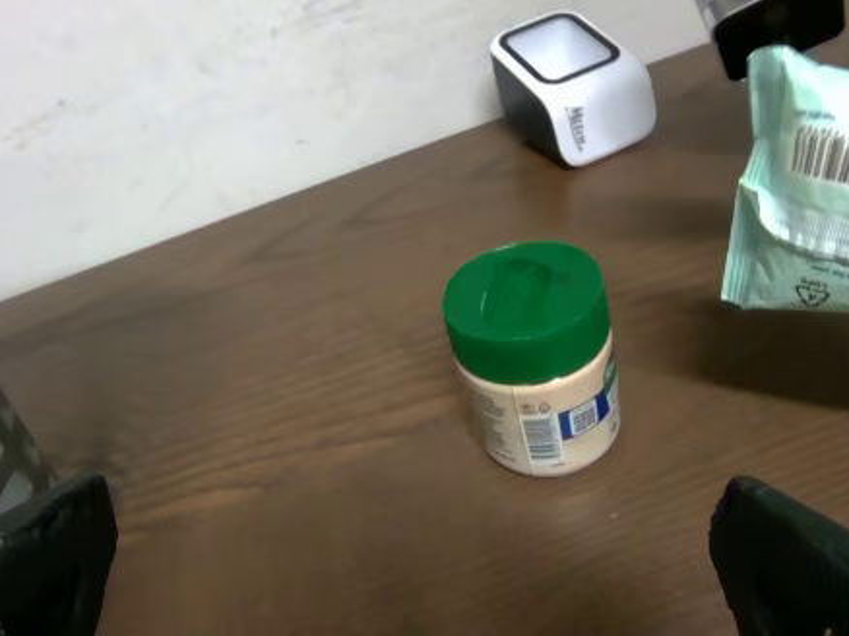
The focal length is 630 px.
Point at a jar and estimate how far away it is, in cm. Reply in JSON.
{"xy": [526, 309], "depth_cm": 24.6}
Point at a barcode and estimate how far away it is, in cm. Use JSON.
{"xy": [836, 158], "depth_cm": 17.9}
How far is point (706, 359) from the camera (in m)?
0.31
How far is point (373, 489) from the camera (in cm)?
30.0
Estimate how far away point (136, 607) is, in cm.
28.2
